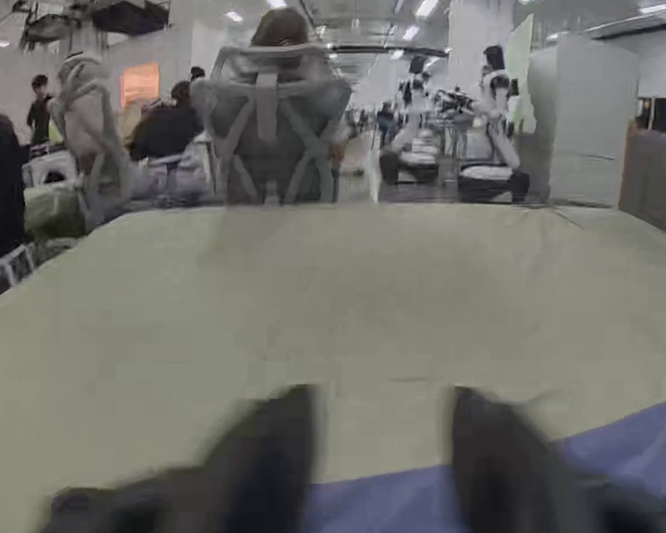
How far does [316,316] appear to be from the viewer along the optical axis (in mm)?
498

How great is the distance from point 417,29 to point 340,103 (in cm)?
710.1

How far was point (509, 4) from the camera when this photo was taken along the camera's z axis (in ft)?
13.299

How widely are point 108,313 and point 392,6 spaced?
8170mm

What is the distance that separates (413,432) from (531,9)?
7.877 meters

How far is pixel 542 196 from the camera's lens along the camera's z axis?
2929 millimetres

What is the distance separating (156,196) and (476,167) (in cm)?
267.2

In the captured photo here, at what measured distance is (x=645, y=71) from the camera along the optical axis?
13.024 feet

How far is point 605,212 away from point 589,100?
234.2cm

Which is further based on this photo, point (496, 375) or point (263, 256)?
point (263, 256)

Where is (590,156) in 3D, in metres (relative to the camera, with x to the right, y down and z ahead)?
(2.513, -1.083, 2.500)

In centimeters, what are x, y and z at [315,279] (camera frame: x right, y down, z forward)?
(-3.2, 2.3, 60.9)

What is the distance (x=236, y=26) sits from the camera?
5.815 meters

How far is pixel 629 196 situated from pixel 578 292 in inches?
34.52

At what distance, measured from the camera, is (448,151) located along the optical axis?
3.968m

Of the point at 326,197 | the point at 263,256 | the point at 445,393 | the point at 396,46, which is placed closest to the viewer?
the point at 445,393

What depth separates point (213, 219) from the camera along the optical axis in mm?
991

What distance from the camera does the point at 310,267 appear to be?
654mm

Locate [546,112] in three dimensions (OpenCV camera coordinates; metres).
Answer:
(2.124, -1.572, 2.670)

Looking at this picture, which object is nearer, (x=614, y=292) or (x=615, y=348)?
(x=615, y=348)

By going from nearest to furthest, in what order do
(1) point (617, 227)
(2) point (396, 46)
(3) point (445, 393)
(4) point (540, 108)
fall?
(3) point (445, 393) → (1) point (617, 227) → (4) point (540, 108) → (2) point (396, 46)

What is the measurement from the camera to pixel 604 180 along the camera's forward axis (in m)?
2.549

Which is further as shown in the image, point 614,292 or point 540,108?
point 540,108
